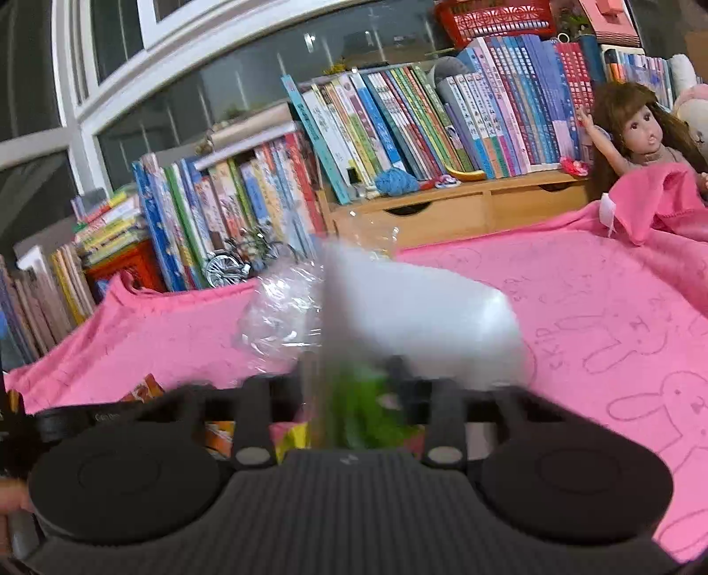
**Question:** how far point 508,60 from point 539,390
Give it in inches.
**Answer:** 18.4 inches

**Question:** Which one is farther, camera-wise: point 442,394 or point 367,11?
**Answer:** Point 367,11

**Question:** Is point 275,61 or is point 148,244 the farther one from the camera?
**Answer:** Point 275,61

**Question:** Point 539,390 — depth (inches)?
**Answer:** 7.7 inches

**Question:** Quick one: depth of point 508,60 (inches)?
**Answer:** 14.9 inches

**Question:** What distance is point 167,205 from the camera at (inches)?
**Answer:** 20.9 inches

